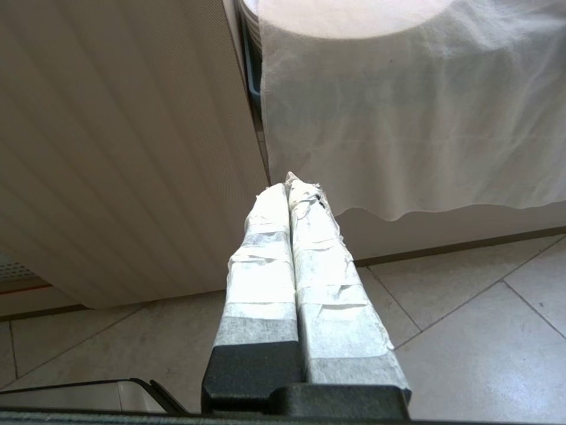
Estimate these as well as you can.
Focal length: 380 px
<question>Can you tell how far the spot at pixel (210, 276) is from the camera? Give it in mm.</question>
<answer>Estimated at 665 millimetres.</answer>
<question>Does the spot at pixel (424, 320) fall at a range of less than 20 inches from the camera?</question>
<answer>No</answer>
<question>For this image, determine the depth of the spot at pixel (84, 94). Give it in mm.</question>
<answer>Maybe 333 millimetres.</answer>
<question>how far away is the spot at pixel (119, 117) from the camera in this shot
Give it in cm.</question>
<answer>Roughly 35.8 centimetres from the viewpoint.</answer>
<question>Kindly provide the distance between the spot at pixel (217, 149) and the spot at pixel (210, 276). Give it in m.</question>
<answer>0.319 metres</answer>
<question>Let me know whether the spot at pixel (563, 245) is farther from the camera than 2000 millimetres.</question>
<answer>No</answer>
